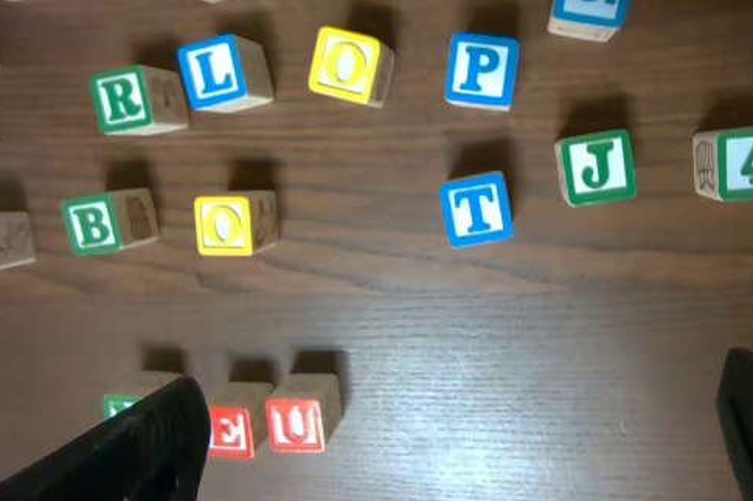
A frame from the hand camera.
1. For a narrow frame that holds only half the photo, right or left, which half should go in so the yellow cube near [236, 217] is excluded?
Right
2. In an unmirrored copy of the camera image, which side of the yellow cube near [236, 217] would the yellow block near [350, 50] appear on: right or left?
Right
3. If the robot collected items in top-down order as shown in the photo, which of the yellow block near [350, 50] or the small wooden cube near [305, 399] would be collected later?
The small wooden cube
